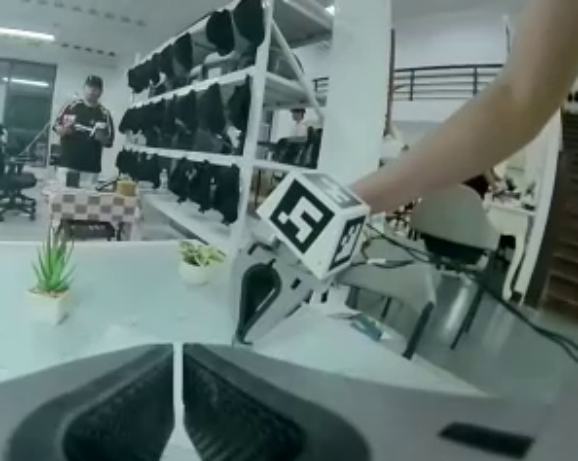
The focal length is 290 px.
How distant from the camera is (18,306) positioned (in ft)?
0.950

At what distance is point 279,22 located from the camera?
59.33 inches

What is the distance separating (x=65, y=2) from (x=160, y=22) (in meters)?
1.420

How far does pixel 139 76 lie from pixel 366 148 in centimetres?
205.2

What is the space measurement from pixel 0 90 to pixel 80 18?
213.1cm

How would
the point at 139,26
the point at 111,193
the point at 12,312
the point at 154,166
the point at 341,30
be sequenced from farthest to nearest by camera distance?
1. the point at 139,26
2. the point at 154,166
3. the point at 111,193
4. the point at 341,30
5. the point at 12,312

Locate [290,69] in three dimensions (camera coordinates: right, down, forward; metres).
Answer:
(0.055, -0.855, 1.486)

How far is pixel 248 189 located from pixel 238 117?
13.28 inches

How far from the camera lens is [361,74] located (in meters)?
1.475

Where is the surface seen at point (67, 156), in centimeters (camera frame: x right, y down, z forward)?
(-176.4, -59.9, 185.6)

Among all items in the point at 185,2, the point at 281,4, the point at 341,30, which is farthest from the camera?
the point at 185,2

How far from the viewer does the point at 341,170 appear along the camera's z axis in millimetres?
1563

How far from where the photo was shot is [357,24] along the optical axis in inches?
56.15

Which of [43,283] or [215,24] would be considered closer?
[43,283]

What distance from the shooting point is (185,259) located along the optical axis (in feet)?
1.782

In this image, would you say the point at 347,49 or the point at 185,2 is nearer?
the point at 347,49

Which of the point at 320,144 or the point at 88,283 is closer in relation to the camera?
the point at 88,283

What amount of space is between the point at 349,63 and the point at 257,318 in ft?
5.057

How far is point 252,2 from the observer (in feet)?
3.766

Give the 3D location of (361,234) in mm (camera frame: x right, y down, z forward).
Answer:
(73, 4, 314)

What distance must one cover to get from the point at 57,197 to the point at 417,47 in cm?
739.8

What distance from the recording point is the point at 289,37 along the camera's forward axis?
1716 mm

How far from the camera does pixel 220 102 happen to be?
1448mm
